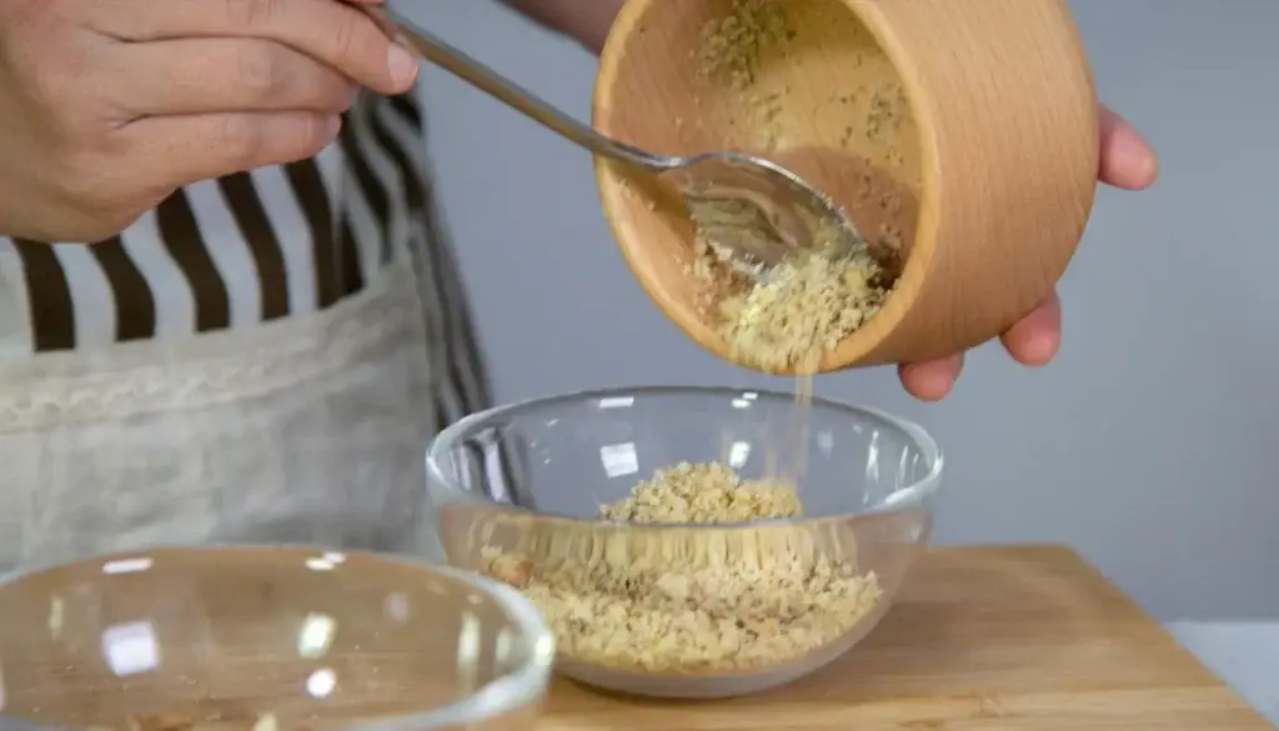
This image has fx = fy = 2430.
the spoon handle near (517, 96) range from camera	0.743m
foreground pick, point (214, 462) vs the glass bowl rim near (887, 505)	The glass bowl rim near (887, 505)
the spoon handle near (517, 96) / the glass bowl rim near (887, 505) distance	0.168m
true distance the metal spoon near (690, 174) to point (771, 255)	0.041m
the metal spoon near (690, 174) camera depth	0.781m
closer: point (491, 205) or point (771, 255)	Point (771, 255)
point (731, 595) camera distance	0.718m
